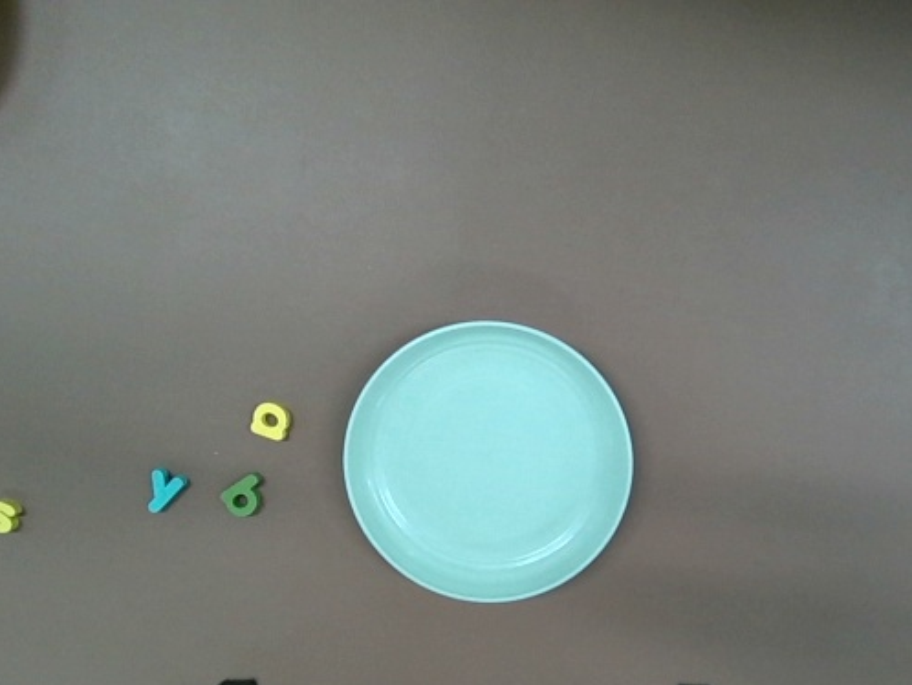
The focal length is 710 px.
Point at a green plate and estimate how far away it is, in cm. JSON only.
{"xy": [489, 460], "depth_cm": 50.6}
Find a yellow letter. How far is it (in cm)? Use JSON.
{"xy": [270, 420], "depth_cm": 51.0}
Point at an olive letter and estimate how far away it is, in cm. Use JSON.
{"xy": [242, 495], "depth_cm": 51.5}
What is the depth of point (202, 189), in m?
0.478
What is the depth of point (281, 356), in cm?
50.0
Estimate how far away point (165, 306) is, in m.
0.495
